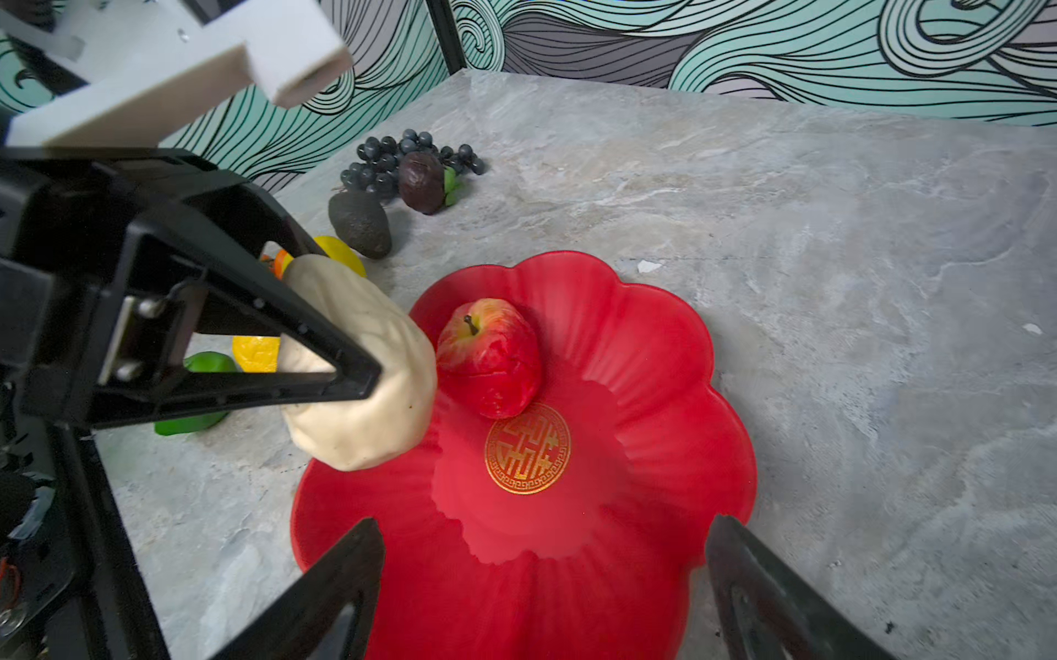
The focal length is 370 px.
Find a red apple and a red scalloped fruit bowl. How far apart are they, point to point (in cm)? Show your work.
Red apple: pixel (490, 369), depth ≈ 22.4 cm
Red scalloped fruit bowl: pixel (555, 571), depth ≈ 20.4 cm
Difference in the image plane ≈ 10.9 cm
Depth difference = 22.4 - 20.4 = 2.0 cm
Straight-line distance = sqrt(difference in the image plane^2 + depth difference^2) = sqrt(10.9^2 + 2.0^2) = 11.1 cm
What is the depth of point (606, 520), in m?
0.216
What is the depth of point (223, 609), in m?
0.231
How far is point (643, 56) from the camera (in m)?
0.544
